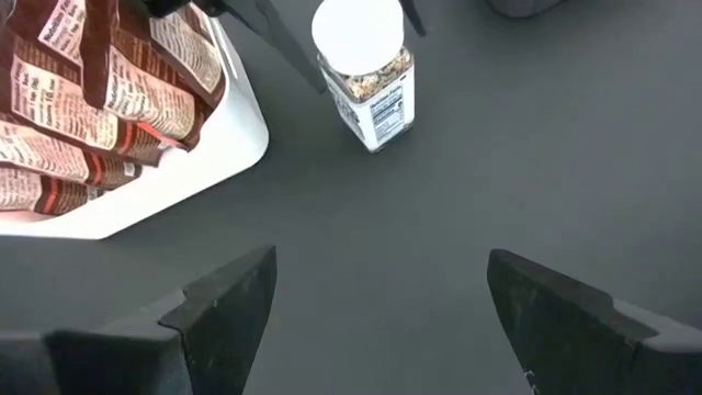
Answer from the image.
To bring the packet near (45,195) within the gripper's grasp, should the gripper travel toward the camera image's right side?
no
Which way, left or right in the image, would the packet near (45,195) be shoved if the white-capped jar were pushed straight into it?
left
